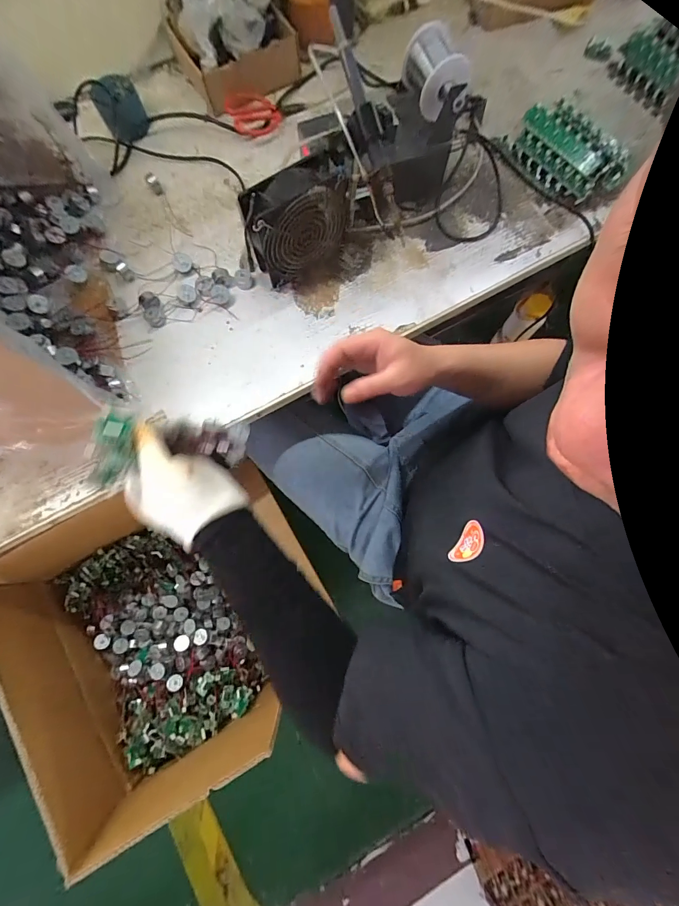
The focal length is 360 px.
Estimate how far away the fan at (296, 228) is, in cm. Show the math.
Edges: (246, 249), (354, 195)
True size: about 15.6 cm
Size in pixels = sqrt((354 - 246)^2 + (249 - 195)^2) = 121 px
Distance from the camera = focal length * true size / size in pixels = 360 * 15.6 / 121 = 46.4 cm
